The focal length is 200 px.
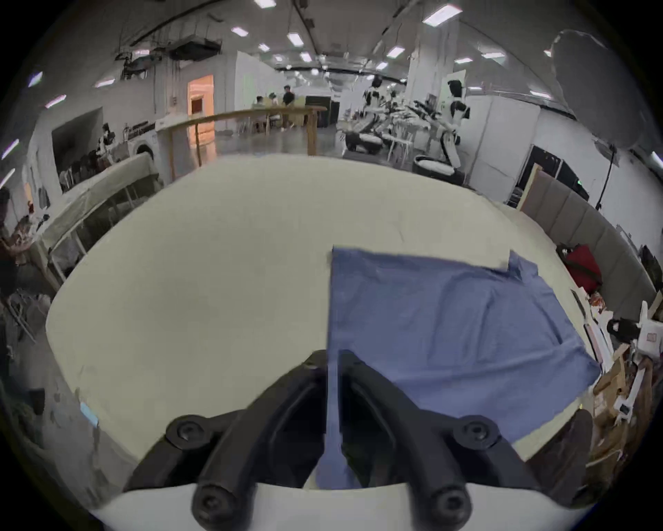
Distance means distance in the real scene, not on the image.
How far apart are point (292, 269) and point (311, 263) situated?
0.106 feet

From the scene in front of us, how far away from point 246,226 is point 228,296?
0.188m

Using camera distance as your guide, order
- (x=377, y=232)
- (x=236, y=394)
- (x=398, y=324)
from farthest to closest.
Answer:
(x=377, y=232) → (x=398, y=324) → (x=236, y=394)

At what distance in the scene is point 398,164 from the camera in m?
2.901

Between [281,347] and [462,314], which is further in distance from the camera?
[462,314]

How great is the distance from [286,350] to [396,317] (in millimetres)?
152

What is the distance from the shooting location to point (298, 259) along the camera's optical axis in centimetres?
32.8

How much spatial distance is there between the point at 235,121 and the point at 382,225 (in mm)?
6925

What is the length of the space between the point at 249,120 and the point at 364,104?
13.699ft

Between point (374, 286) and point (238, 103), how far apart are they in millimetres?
7202

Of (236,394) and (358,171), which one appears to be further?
(358,171)

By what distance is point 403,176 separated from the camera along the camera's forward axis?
825mm

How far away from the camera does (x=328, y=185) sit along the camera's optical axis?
2.001ft

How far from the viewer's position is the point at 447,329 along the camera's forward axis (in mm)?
244

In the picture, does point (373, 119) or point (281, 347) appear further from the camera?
point (373, 119)

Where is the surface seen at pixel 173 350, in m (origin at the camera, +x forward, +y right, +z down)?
(0.181, -0.201, 0.107)

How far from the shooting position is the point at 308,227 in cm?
40.5

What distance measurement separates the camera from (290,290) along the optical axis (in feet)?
0.908

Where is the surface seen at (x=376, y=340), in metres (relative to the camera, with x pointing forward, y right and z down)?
(0.229, 0.056, 0.092)

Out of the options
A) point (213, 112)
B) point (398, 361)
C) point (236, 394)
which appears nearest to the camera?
point (236, 394)

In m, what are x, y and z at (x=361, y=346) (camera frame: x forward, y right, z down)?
(0.222, 0.036, 0.097)

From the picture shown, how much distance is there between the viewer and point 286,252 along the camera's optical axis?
339mm

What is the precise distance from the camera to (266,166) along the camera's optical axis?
74.1cm
